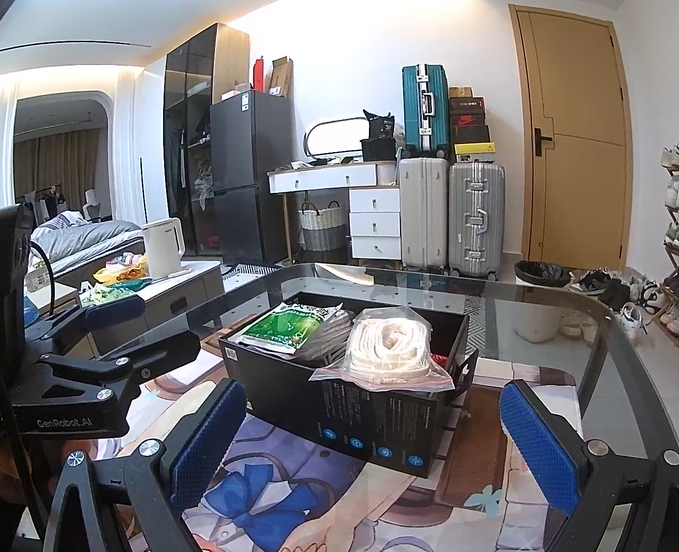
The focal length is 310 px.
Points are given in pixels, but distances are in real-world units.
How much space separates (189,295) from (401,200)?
135.7 cm

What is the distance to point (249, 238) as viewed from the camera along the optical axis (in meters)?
2.41

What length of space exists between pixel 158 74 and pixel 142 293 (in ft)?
9.84

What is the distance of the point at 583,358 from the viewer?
28.7 centimetres

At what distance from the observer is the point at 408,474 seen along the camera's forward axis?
17.7 cm

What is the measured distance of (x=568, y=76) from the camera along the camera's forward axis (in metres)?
1.46

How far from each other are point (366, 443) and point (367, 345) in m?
0.07

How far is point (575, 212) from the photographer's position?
177.9 centimetres

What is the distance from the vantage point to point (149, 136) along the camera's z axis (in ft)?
8.70

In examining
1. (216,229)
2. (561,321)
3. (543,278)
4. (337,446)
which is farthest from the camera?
(216,229)

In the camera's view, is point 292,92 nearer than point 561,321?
No

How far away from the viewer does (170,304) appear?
0.97 meters

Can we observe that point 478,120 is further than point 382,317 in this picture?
Yes

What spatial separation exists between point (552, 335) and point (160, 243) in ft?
4.12

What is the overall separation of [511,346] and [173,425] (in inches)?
15.84

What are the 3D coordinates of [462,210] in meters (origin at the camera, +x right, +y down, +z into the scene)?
(0.727, -0.402, 1.717)

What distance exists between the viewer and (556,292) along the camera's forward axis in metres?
0.47

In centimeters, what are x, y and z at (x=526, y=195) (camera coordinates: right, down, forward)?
(135.0, -62.2, 192.1)

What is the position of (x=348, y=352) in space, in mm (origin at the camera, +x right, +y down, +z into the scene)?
(5, 50, 196)

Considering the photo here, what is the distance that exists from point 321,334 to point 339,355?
0.107 ft

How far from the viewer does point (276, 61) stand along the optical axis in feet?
7.62

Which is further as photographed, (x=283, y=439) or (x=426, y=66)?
(x=426, y=66)

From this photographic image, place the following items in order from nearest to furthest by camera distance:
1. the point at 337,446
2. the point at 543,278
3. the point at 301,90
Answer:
1. the point at 337,446
2. the point at 543,278
3. the point at 301,90
